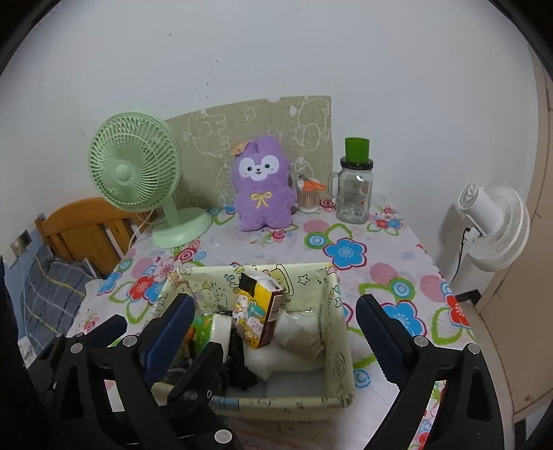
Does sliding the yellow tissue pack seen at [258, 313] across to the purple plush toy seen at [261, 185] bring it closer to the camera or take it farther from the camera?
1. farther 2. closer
1
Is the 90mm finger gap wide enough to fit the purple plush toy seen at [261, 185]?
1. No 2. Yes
1
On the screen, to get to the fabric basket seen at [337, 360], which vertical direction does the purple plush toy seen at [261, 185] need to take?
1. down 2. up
1
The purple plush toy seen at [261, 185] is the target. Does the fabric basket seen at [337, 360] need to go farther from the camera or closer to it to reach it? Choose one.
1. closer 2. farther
2
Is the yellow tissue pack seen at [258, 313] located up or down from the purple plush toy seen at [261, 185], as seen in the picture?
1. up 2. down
2
